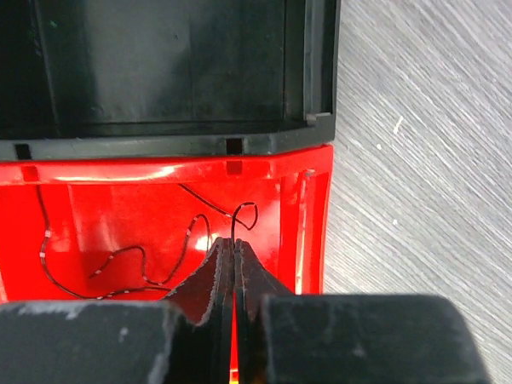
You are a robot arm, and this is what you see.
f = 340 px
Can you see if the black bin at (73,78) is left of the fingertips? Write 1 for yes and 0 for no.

1

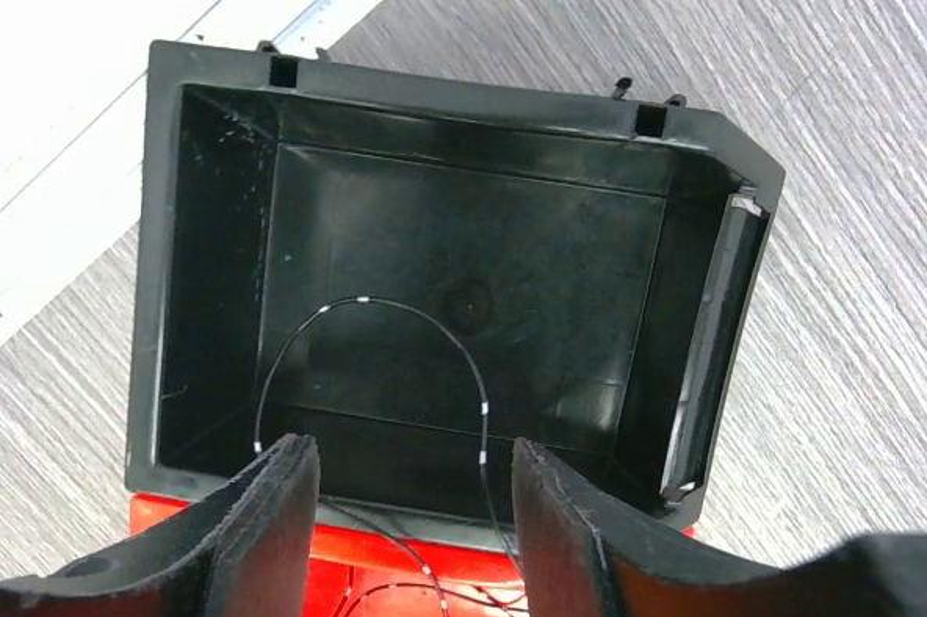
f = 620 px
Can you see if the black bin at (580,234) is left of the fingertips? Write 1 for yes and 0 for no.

0

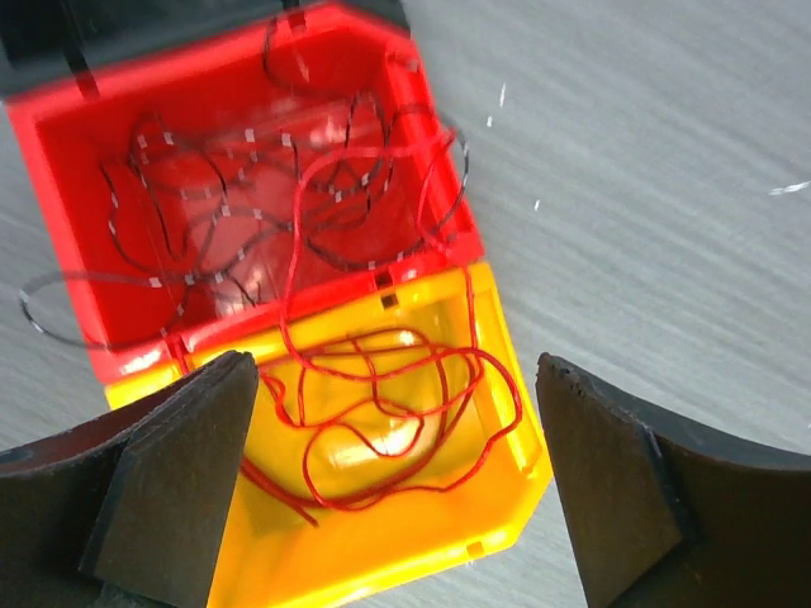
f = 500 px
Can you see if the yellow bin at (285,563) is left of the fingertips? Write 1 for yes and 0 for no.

1

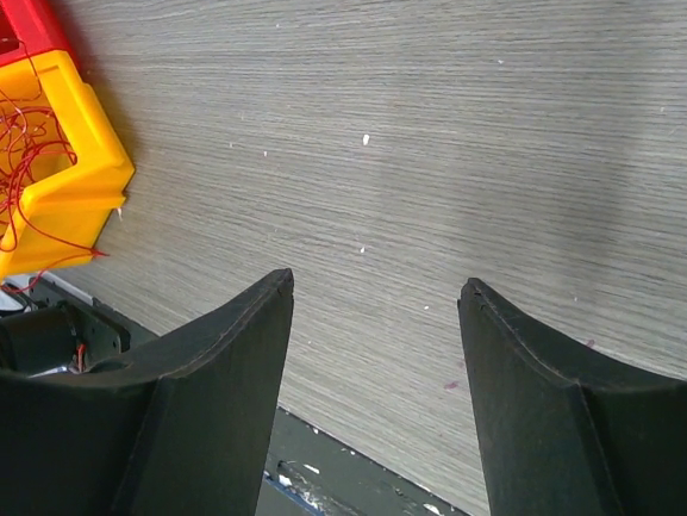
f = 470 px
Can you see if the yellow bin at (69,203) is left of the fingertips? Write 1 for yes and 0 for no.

1

